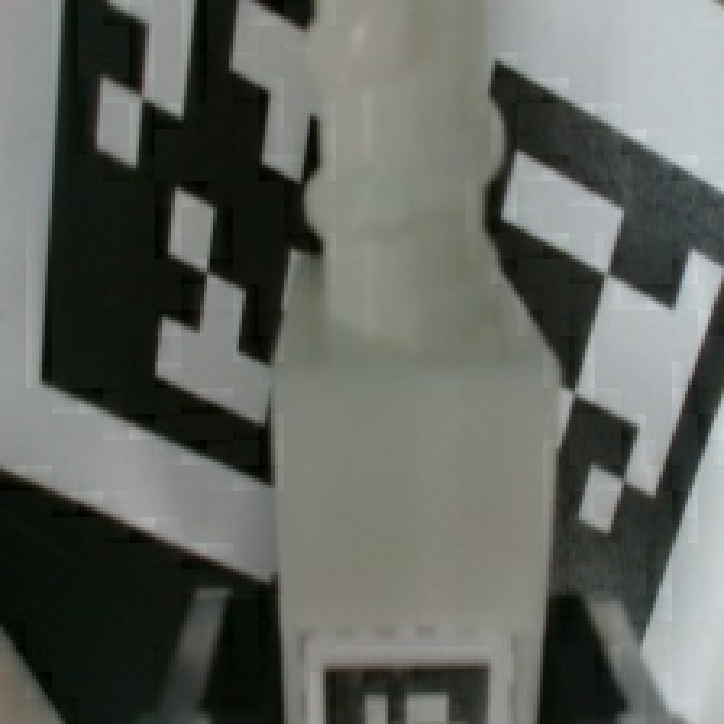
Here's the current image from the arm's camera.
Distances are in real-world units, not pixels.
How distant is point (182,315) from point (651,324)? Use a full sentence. Point (651,324) and point (182,315) are 7.8 cm apart.
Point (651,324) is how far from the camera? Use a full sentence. From the viewpoint of this photo, point (651,324) is 8.6 cm away.
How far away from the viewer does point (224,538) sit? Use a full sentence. From the lens, point (224,538) is about 9.2 cm away.
